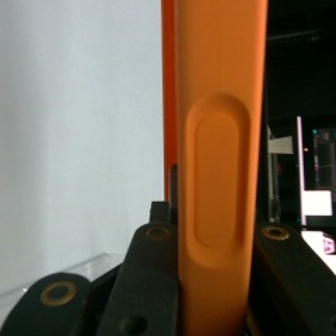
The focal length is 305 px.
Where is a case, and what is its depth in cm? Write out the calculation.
Pixel: (222, 174)
Edges: (180, 168), (258, 168)
Size in pixels = 258 - 180 = 78 px
True size ≈ 1.3 cm
Distance = focal length · true size / size in pixels = 305 · 1.3 / 78 = 5.1 cm
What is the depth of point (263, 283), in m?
0.06
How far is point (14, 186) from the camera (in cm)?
18.8
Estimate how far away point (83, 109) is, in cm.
25.6
